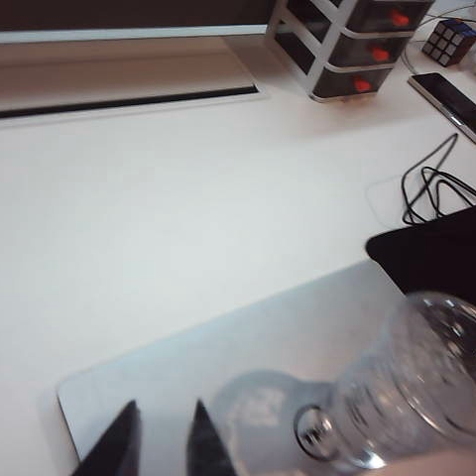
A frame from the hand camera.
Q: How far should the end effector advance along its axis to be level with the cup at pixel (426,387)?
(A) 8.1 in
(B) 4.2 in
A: B
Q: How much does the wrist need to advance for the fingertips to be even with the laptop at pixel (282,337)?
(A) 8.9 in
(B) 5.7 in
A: A
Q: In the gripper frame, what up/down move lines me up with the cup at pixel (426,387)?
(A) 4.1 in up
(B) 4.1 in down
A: B
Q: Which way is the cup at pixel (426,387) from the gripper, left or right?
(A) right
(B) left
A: A
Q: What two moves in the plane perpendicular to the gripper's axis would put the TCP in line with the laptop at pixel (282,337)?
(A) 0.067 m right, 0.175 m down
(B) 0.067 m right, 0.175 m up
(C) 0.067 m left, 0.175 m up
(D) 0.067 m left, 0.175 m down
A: A
